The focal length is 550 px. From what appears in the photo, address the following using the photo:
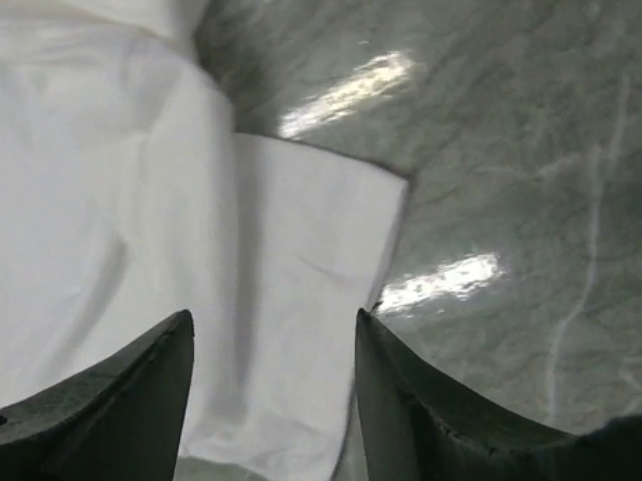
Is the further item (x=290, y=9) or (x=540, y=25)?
(x=290, y=9)

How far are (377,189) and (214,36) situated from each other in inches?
3.83

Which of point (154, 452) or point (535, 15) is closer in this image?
point (154, 452)

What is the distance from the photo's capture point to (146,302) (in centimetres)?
30.2

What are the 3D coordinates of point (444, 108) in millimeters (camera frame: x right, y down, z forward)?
(45, -48, 203)

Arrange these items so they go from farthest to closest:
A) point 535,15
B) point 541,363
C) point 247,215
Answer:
1. point 247,215
2. point 541,363
3. point 535,15

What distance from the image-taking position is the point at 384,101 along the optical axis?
0.212 metres

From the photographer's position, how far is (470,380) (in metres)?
0.230

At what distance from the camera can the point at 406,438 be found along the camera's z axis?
0.080 meters

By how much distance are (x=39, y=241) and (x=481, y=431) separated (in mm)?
325

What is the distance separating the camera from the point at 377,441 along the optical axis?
0.347 ft

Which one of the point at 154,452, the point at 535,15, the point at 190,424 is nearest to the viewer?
the point at 154,452

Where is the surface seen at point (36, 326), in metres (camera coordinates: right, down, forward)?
(-0.192, 0.058, 0.354)

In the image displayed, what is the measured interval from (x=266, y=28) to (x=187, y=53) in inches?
1.35

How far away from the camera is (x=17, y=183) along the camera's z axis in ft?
1.056

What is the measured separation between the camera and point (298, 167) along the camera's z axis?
0.774 ft

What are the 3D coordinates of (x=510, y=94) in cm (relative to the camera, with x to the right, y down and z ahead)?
(6.5, -5.0, 19.3)

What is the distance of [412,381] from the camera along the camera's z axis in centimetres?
9.5

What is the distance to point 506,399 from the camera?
226mm

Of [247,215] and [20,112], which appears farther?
[20,112]

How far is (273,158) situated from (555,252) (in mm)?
120

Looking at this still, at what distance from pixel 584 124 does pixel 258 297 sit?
6.20 inches

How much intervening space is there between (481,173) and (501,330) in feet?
0.207
